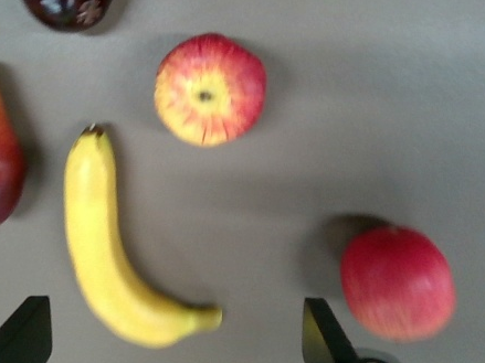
Question: With x counting up from the image's left edge, would assigning the apple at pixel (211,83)'s x to the banana by mistake give an x that is too small or too large?
Answer: Too large.

Question: Would denying that the apple is to the right of the banana be a mistake?
Answer: Yes.

Question: Suppose the image is rotated 180 degrees. Which of the banana or the apple would end up nearer the top edge?
Answer: The banana.

